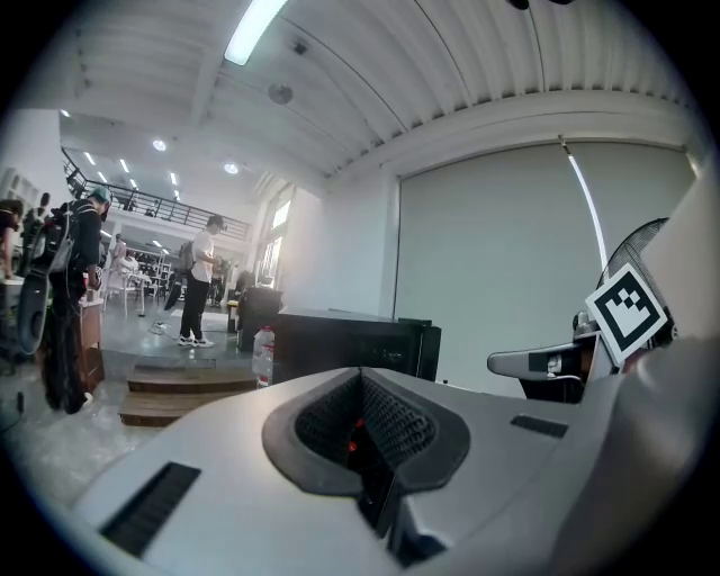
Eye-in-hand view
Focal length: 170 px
Prompt: please estimate depth for the point at (365, 228)
Response: 195 cm

Prompt: Does the point at (305, 165) appear closer to the camera than the point at (434, 248) in this picture? Reply YES or NO.
Response: NO

Prompt: Tell me the distance from the viewpoint to the point at (261, 323).
Response: 226 cm

Prompt: Which is the closer of the two, the point at (295, 320) or the point at (412, 181)?
Response: The point at (295, 320)

Prompt: If I drew a straight line from the point at (434, 248) to the point at (295, 320), how long would it be?
Response: 156 cm

Prompt: depth of the point at (358, 169)
Response: 216 cm

Prompt: How much is the distance from the point at (365, 228) to the point at (261, 323)?
Response: 196 cm

